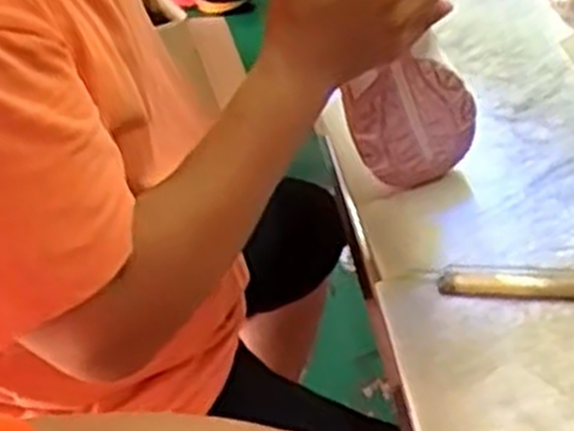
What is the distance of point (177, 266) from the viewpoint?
623mm

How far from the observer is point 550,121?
0.908 meters

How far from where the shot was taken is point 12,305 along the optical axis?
0.566 meters

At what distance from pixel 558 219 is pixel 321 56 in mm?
271

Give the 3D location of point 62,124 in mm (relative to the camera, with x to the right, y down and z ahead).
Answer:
(-130, -53, 555)

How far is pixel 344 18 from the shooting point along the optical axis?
639 mm

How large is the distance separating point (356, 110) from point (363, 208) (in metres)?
0.120

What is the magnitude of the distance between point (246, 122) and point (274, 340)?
712mm

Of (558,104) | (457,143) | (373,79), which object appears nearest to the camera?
(373,79)

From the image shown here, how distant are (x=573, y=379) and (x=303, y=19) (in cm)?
30.4

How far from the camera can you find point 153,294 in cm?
61.4

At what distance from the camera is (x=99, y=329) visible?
0.611 meters

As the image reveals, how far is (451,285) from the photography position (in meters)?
0.735

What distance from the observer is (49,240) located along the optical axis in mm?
568

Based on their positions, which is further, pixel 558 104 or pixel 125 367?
pixel 558 104

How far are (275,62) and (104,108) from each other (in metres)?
0.118

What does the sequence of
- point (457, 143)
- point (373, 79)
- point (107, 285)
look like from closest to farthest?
point (107, 285)
point (373, 79)
point (457, 143)

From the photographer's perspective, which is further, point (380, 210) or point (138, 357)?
point (380, 210)

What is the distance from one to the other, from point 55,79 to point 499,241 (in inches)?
15.62

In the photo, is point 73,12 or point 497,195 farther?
point 497,195

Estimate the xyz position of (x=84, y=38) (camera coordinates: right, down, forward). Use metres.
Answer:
(-0.127, -0.111, 0.600)

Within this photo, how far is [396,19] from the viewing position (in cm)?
65.9

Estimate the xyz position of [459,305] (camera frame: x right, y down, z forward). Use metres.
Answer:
(0.129, 0.067, 0.726)
